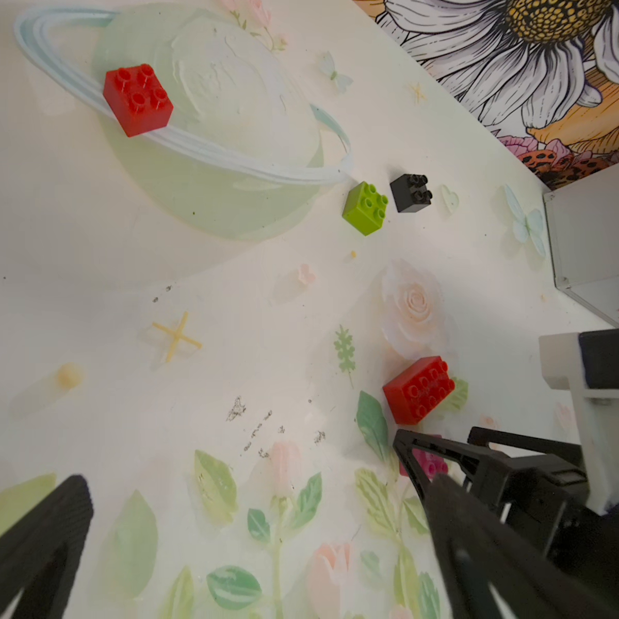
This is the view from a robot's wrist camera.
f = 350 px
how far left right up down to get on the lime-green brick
Right: 0.091m; up: 0.014m
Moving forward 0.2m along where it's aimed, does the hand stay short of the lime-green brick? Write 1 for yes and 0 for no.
1
